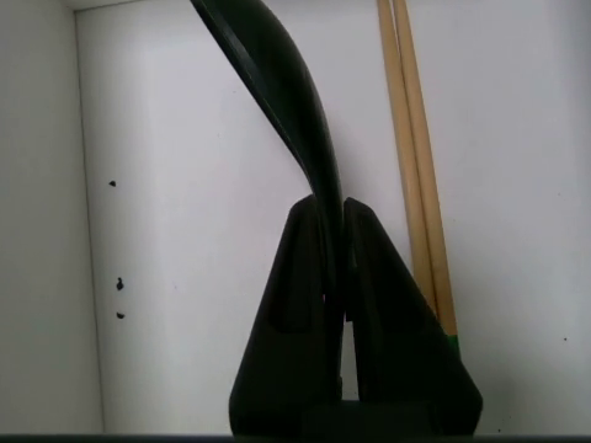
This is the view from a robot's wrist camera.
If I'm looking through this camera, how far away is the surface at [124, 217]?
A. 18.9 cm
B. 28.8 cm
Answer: A
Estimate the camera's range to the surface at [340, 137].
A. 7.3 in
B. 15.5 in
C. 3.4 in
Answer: A
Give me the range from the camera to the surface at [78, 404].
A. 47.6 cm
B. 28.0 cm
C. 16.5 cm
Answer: C
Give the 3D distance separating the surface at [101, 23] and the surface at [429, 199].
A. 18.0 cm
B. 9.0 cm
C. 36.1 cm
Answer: A
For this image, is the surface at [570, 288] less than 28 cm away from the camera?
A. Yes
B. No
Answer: A
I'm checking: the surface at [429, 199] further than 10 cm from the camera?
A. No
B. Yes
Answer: B
